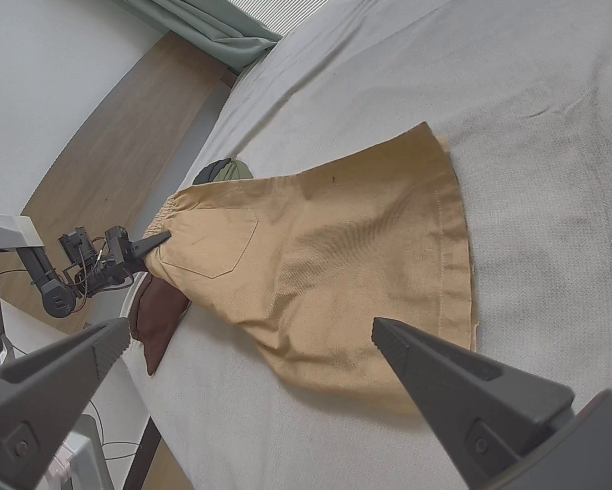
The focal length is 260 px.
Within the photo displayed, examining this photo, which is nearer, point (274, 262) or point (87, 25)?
point (274, 262)

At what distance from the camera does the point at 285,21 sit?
956mm

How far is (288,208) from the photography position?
335 mm

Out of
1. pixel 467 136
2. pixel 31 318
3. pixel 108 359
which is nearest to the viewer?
pixel 108 359

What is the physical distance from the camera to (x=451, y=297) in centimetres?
19.7

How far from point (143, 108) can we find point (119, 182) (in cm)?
36.8

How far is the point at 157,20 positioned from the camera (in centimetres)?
80.7

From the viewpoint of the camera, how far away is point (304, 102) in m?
0.510

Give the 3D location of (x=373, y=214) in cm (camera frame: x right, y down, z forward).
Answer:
(6.8, -2.9, 26.1)

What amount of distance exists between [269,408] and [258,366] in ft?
0.176

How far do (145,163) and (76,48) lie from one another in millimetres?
680

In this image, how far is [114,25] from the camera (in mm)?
736

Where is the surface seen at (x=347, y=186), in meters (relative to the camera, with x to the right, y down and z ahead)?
(0.048, -0.064, 0.288)

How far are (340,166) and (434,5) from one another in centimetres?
38.1

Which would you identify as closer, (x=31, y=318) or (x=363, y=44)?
(x=363, y=44)

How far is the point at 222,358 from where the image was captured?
1.137ft

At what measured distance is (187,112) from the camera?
3.356 feet

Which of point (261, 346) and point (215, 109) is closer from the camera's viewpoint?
point (261, 346)

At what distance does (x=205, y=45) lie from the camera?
0.957m

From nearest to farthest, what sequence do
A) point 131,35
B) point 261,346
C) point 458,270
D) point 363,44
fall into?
point 458,270 → point 261,346 → point 363,44 → point 131,35

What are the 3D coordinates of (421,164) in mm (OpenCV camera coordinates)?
(114, -73, 239)

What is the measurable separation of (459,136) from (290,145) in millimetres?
312

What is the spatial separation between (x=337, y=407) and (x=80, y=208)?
1.000 meters
